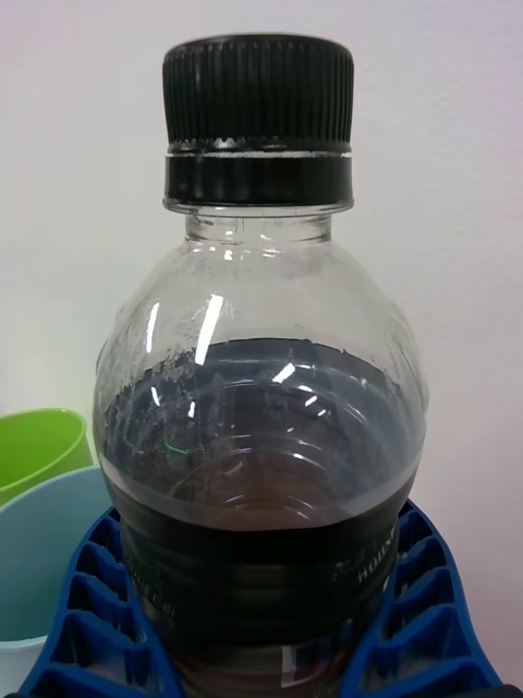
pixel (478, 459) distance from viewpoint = 0.335 meters
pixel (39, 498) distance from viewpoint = 0.361 meters
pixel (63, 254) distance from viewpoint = 0.468 meters
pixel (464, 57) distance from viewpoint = 0.255 meters
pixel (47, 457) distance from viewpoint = 0.514 meters
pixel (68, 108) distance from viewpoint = 0.392 meters
